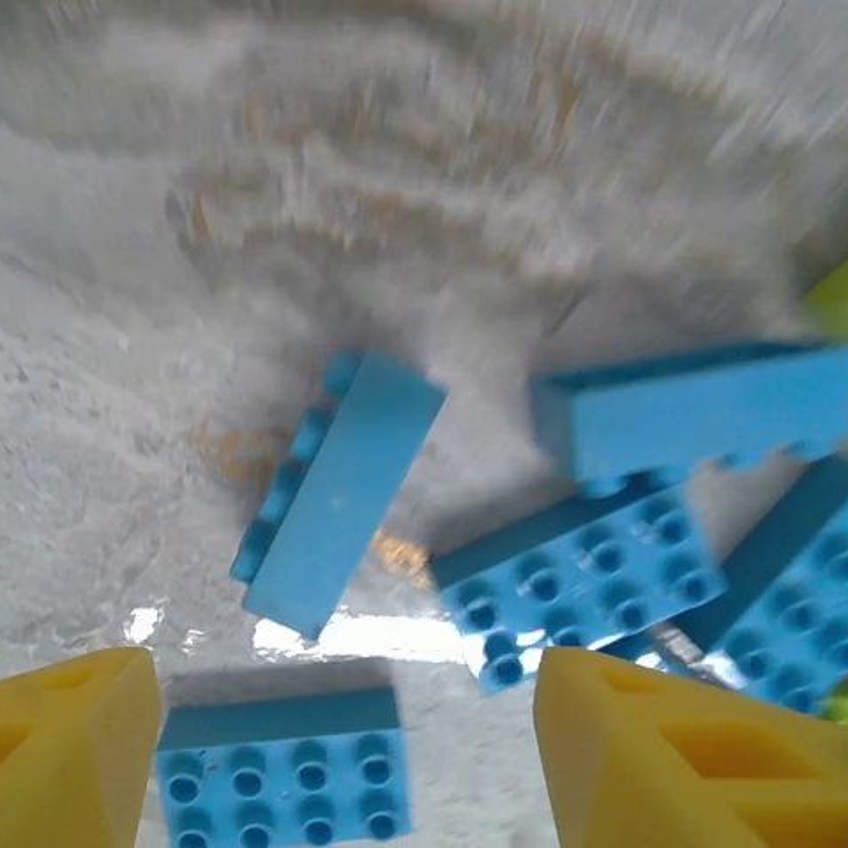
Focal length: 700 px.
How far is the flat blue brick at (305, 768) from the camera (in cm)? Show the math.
Actual span: about 6.2 cm
Edge pixels: (160, 780), (404, 760)
Span in pixels = sqrt((404 - 160)^2 + (780 - 760)^2) = 245 px
Distance = focal length * actual span / span in pixels = 700 * 6.2 / 245 = 17.7 cm
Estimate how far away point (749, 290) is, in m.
0.174
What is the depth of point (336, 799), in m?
0.177
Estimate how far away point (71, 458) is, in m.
0.179
